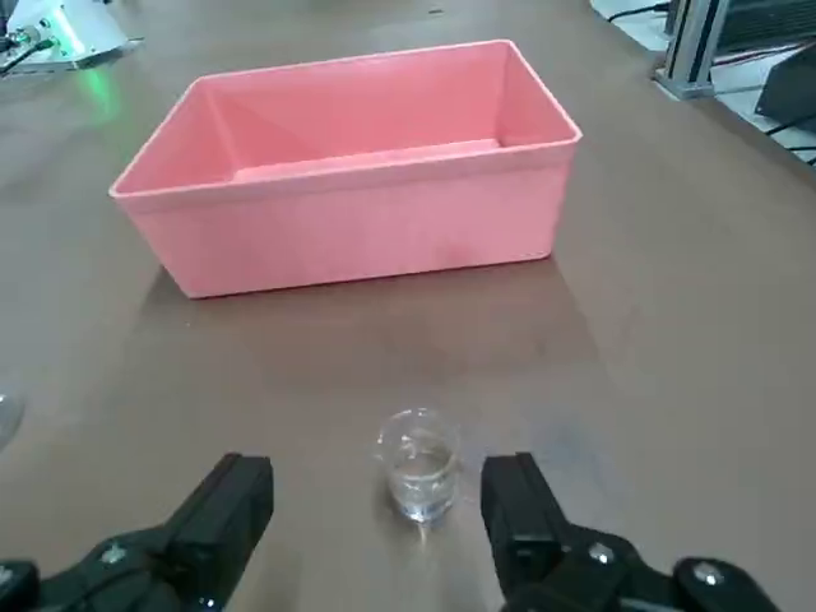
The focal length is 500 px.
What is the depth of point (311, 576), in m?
0.237
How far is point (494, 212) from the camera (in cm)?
35.5
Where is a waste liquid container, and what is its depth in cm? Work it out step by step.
Location: (343, 177)
Edges: (111, 196), (579, 142)
Apparent size = sqrt((579 - 111)**2 + (196 - 142)**2) = 471 px
Real size ~ 30.8 cm
Depth = focal length * real size / apparent size = 500 * 30.8 / 471 = 32.7 cm
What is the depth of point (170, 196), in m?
0.324
